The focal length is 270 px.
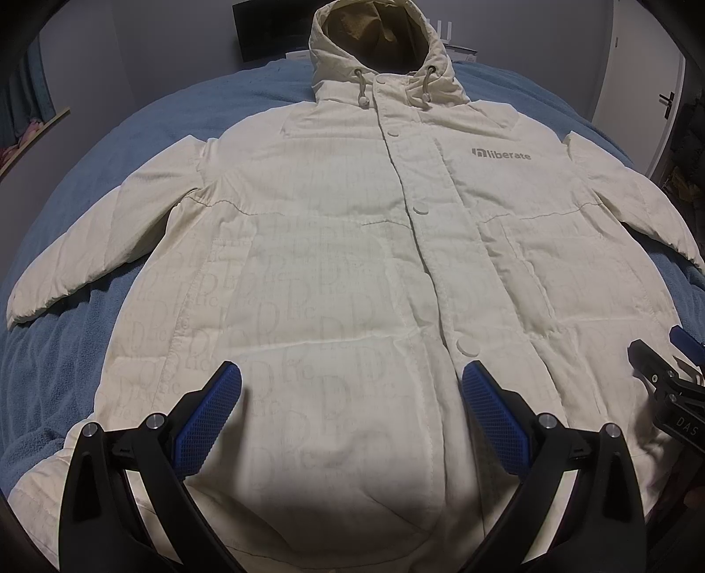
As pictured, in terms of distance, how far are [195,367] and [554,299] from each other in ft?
0.815

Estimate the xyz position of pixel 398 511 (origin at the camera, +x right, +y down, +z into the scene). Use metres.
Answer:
(0.021, 0.098, 0.092)

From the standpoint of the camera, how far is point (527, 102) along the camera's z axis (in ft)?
1.365

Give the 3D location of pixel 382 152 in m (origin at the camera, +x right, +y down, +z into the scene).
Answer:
(0.037, -0.168, 0.298)

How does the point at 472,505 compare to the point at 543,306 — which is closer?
the point at 472,505

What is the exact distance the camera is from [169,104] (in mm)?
574

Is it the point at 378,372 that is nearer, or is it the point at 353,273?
the point at 378,372

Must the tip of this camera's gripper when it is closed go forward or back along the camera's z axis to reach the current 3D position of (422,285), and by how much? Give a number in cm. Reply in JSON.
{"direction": "forward", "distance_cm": 5.3}

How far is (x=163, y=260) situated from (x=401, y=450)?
22.2 centimetres

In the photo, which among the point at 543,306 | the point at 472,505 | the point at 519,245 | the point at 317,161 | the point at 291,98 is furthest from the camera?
the point at 291,98

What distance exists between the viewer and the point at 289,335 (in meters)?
0.153

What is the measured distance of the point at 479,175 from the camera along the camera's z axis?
0.868ft

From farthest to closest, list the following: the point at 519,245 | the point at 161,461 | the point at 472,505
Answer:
the point at 519,245 → the point at 472,505 → the point at 161,461

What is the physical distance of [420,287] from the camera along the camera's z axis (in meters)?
0.182

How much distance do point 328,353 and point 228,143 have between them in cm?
34.1

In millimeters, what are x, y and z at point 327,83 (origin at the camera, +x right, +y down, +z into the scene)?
(-41, -352, 363)

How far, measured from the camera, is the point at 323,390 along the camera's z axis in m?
0.128

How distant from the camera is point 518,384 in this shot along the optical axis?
0.122 metres

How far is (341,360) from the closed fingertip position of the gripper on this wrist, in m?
0.011

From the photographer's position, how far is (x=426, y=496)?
0.094m

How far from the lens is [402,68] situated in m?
0.413

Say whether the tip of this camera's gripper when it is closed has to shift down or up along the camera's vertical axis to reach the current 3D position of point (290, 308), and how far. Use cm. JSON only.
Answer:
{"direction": "up", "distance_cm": 2.4}

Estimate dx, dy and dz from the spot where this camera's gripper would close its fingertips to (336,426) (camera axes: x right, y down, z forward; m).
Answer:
(-0.007, 0.027, -0.015)

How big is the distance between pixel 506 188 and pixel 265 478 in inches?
12.90

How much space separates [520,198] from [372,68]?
1.368ft

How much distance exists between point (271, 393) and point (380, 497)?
0.074 m
